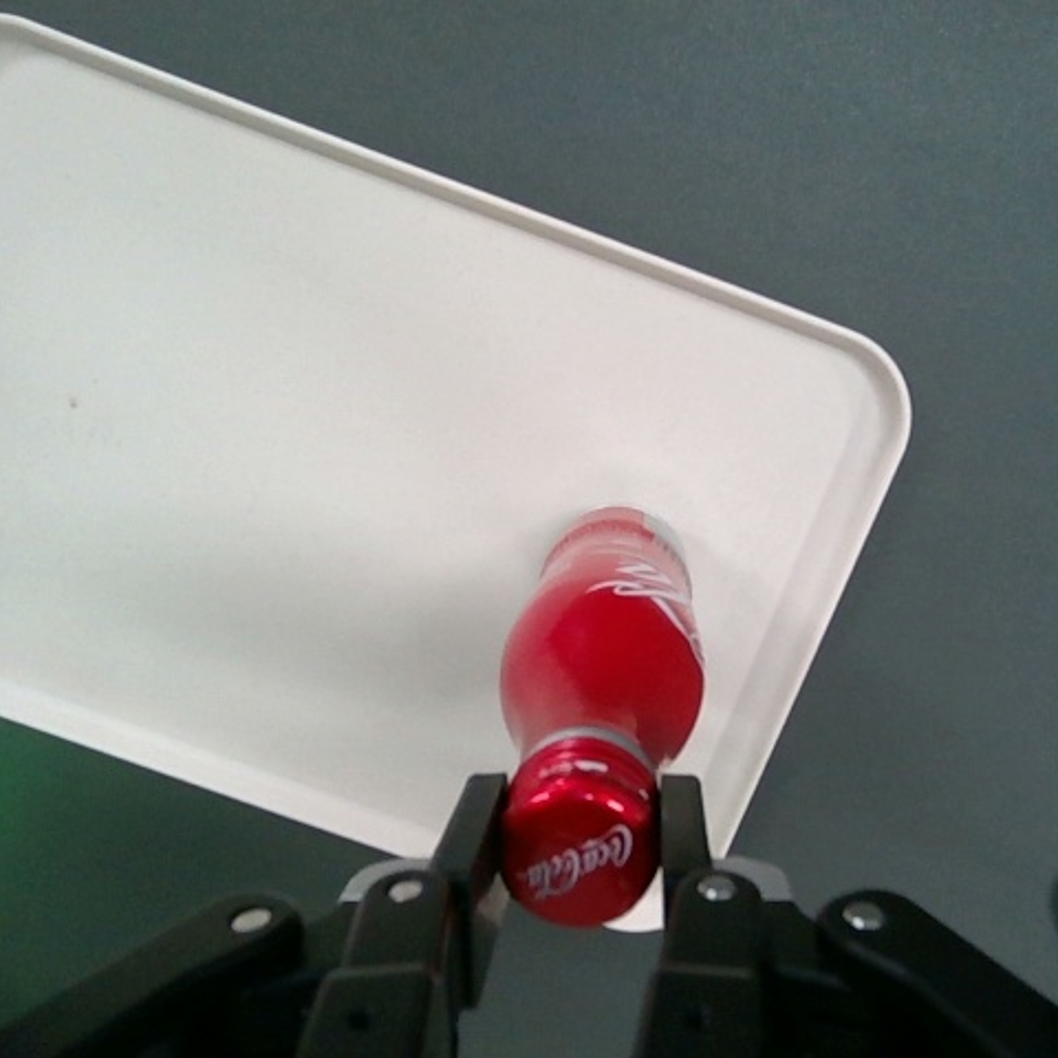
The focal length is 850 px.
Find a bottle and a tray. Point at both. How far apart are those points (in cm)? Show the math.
Bottle: pixel (602, 660), depth ≈ 19.6 cm
Tray: pixel (270, 397), depth ≈ 32.2 cm
Difference across the image ≈ 15.3 cm
Depth difference = 32.2 - 19.6 = 12.6 cm
Total distance = √(difference across the image² + depth difference²) = √(15.3² + 12.6²) = 19.8 cm
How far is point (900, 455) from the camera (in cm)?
31.1
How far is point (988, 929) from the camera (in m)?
0.364
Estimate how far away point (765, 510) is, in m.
0.324
